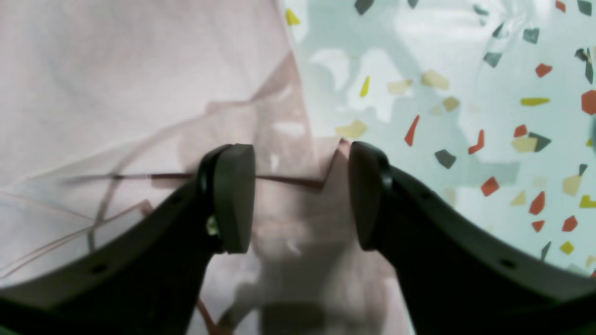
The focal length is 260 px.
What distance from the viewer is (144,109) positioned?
0.431ft

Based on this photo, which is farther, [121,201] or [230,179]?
[121,201]

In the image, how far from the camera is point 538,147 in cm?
14.7

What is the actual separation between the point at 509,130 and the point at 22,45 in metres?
0.260

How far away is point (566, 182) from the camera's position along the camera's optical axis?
0.150 m

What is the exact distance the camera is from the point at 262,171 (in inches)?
5.42

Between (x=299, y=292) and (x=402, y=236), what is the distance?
0.300 ft

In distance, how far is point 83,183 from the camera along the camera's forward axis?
0.441 ft

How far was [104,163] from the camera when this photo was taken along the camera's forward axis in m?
0.134

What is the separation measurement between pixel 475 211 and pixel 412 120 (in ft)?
0.219

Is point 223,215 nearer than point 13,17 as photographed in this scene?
Yes

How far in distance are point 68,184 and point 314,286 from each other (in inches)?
5.72

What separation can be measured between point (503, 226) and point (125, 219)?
0.217 metres

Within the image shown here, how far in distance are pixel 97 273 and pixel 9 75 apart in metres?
0.144

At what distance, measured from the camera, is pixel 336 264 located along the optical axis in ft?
0.480

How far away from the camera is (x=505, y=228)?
153mm

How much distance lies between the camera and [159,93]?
0.131 m

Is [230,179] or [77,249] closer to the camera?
[230,179]

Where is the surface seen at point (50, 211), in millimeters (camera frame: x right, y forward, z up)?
(-133, 135, -23)

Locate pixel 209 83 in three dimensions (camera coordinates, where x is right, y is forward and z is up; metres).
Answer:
(-0.046, 0.131, 0.043)

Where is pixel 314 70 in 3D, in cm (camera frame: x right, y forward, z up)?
(0.8, 13.4, 5.1)
